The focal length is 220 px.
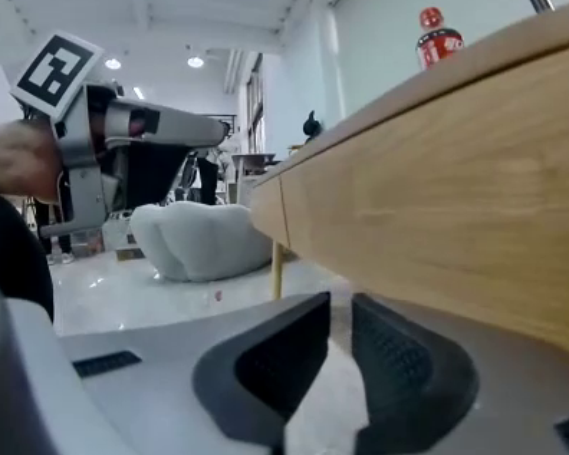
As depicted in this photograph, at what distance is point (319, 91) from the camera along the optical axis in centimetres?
184.0

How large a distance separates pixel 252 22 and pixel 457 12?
2.81 meters

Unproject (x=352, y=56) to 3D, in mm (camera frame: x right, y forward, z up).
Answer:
(561, 1554, 1577)

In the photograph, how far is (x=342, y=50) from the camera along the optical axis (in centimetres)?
167.2

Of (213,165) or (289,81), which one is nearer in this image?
(289,81)

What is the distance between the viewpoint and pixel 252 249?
126.2 centimetres

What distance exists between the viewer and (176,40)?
2.29 m

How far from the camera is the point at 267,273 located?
1.32 metres

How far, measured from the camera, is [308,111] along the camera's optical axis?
6.981ft

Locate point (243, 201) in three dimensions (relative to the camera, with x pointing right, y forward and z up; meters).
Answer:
(-0.581, 3.110, 0.353)

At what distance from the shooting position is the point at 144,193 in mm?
215

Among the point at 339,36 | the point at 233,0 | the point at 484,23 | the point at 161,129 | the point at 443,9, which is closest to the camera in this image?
the point at 161,129

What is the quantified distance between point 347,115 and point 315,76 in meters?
0.57

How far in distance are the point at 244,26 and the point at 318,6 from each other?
4.206 feet

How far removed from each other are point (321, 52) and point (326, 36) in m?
0.25

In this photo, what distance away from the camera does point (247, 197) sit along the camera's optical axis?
3.12 metres

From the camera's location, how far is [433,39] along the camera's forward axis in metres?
0.14

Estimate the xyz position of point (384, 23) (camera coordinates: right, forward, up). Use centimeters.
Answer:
(69.8, 111.4, 159.1)

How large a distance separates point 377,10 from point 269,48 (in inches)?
76.31

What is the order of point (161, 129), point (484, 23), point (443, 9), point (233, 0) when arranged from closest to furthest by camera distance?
point (161, 129) → point (484, 23) → point (443, 9) → point (233, 0)

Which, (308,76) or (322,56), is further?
(308,76)

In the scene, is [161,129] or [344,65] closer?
[161,129]

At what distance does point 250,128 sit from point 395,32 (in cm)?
543.5
